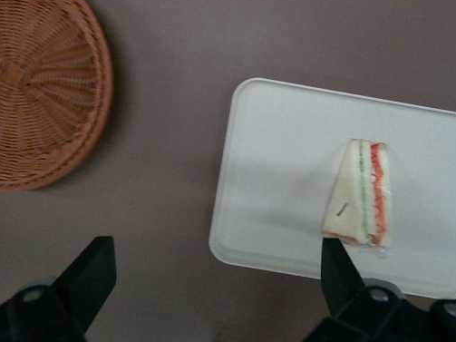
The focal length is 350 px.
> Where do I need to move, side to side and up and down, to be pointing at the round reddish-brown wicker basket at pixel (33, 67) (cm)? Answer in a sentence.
The gripper is lined up with the round reddish-brown wicker basket once it moves 27.1 centimeters to the left and 8.2 centimeters up.
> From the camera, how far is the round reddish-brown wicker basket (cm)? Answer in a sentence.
The round reddish-brown wicker basket lies at roughly 46.7 centimeters from the camera.
